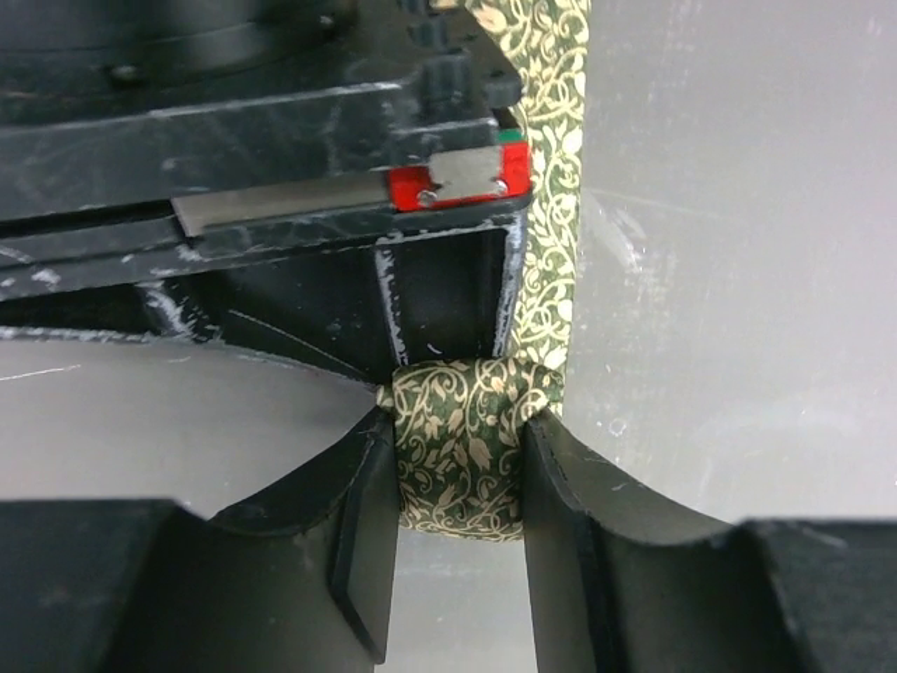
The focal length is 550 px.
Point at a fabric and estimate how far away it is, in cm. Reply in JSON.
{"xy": [463, 412], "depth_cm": 12.3}
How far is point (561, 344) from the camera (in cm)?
15.7
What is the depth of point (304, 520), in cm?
6.8
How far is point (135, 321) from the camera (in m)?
0.094
